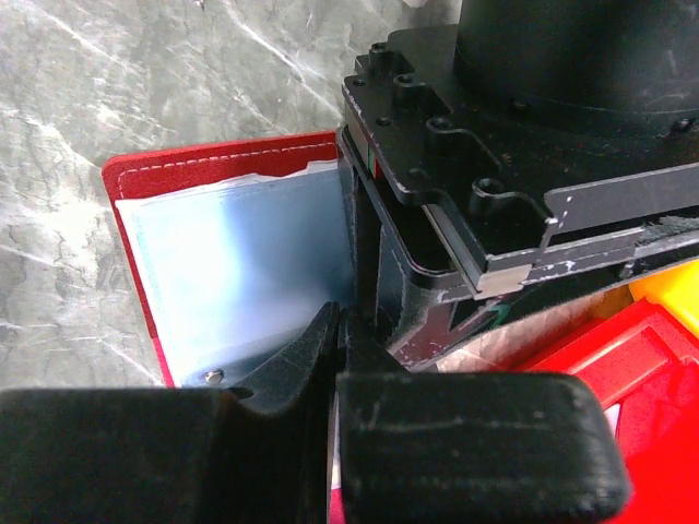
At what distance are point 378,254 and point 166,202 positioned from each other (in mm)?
64

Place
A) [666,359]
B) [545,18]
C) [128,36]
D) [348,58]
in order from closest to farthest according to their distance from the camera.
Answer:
[545,18] → [128,36] → [348,58] → [666,359]

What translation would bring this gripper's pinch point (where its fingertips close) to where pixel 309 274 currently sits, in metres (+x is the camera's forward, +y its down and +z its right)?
(0.000, -0.011, -0.014)

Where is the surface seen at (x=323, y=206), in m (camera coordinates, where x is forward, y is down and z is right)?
(0.141, -0.017, -0.011)

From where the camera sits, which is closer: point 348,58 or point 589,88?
point 589,88

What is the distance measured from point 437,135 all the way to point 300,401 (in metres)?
0.053

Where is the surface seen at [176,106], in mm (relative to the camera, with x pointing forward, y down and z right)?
(117, -42, -50)

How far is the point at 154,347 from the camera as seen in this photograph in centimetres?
14.4

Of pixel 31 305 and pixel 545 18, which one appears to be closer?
pixel 545 18

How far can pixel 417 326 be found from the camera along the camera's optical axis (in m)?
0.096

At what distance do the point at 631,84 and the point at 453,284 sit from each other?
0.045 m

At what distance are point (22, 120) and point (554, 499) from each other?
0.134m

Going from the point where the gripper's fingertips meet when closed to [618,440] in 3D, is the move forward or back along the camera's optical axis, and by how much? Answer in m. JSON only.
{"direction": "forward", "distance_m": 0.110}

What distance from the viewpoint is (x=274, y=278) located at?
0.476ft

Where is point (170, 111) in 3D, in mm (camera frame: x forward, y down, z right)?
(117, -40, -51)

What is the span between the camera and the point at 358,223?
124 millimetres

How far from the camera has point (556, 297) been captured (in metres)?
0.121

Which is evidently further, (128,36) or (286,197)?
(286,197)

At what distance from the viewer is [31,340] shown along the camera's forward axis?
128 mm

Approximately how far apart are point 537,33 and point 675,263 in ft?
0.239

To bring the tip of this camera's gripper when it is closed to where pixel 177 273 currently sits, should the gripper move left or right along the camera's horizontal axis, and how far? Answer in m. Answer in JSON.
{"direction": "left", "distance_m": 0.053}

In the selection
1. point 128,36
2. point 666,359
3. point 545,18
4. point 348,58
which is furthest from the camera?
point 666,359

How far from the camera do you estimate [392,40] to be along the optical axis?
110 mm

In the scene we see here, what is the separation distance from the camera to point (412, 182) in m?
0.078

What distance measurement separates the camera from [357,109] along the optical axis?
97mm

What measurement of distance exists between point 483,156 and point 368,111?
31mm

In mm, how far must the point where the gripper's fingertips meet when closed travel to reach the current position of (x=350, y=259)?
17
